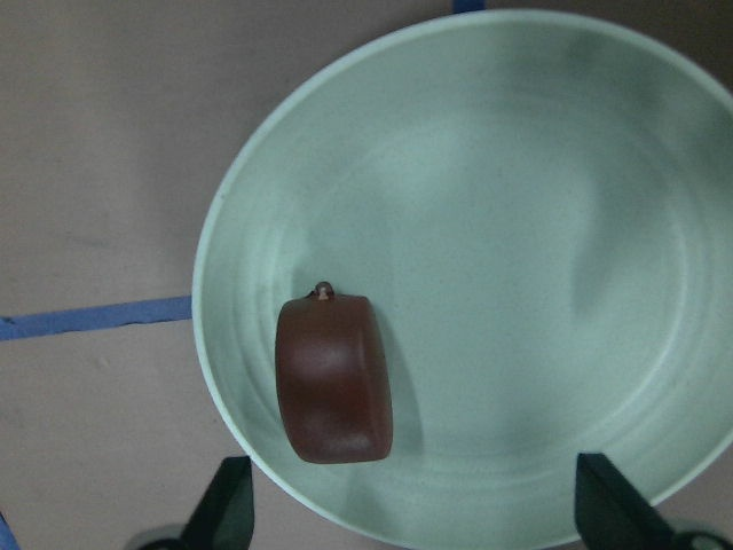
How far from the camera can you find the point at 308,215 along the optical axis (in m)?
0.185

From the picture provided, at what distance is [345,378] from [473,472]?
0.294ft

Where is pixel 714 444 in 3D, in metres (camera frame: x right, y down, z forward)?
(0.124, 0.061, 0.190)

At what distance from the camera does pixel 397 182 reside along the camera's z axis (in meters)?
0.181

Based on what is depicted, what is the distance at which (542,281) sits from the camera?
0.633 ft

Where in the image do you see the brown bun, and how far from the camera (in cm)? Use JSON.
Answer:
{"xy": [335, 379], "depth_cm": 16.9}

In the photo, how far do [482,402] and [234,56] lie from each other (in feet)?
0.515

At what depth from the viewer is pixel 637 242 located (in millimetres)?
186

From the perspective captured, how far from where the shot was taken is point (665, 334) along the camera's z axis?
196 mm

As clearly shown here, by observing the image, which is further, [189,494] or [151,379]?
[189,494]

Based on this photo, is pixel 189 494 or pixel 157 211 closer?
pixel 157 211

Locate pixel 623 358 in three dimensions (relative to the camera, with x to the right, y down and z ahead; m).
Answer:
(0.096, 0.032, 0.202)

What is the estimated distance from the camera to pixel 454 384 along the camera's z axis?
0.210m

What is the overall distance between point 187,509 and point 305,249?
14.4cm

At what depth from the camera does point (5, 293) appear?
0.678 ft

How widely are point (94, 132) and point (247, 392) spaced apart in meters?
0.107

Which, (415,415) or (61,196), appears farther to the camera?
(415,415)

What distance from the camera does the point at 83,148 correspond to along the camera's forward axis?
7.27 inches
